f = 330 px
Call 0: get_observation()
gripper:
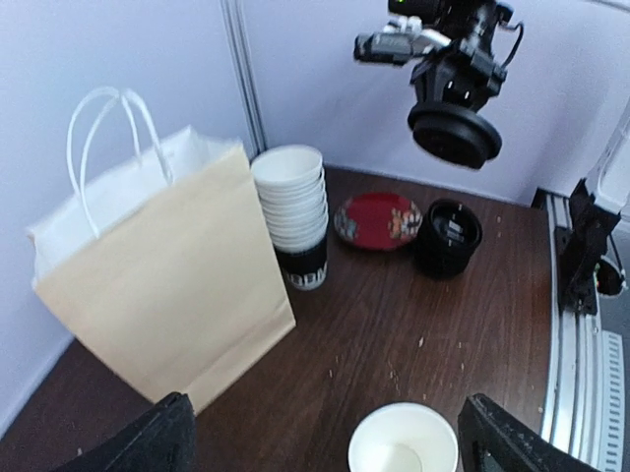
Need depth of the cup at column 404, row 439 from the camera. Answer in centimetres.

30.2cm

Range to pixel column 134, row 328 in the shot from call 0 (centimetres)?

25.2cm

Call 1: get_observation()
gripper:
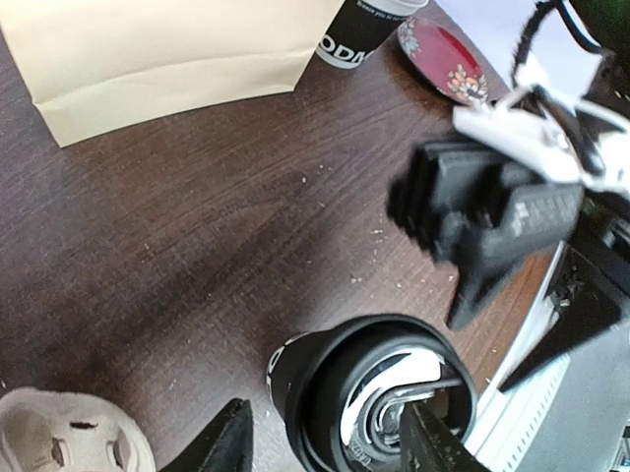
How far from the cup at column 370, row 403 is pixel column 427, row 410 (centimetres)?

4.1cm

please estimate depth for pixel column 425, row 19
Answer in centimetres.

38.5cm

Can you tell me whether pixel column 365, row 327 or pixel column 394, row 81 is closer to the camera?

pixel column 365, row 327

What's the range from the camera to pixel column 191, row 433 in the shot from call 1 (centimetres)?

18.8cm

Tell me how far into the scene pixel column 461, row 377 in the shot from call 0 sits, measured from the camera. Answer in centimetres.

36.5cm

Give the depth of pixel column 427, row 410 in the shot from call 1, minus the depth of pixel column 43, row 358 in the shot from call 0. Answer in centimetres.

-34.6cm

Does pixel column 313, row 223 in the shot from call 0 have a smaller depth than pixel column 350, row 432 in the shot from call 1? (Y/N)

N

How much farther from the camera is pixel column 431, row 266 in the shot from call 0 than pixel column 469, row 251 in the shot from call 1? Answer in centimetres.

40.3cm

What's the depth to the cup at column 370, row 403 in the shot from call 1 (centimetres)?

11.8cm

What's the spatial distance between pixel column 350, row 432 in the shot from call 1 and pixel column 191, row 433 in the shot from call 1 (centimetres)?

13.6cm

